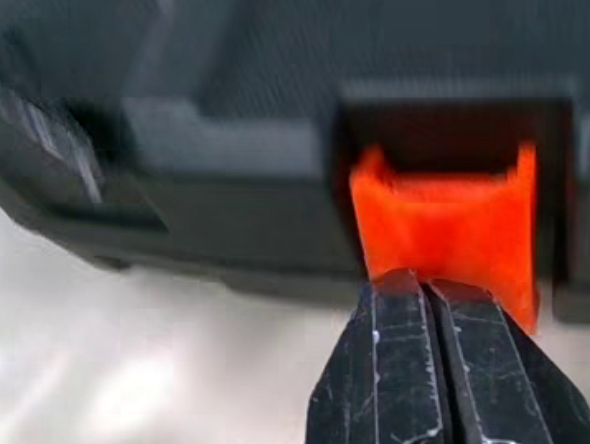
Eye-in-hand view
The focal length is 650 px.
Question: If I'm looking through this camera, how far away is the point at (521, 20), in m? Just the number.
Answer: 0.087

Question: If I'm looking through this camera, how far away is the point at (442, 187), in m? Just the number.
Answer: 0.098

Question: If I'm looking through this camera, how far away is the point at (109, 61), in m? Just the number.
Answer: 0.109

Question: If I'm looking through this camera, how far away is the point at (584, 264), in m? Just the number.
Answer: 0.090

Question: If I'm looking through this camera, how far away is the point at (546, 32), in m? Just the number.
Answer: 0.085

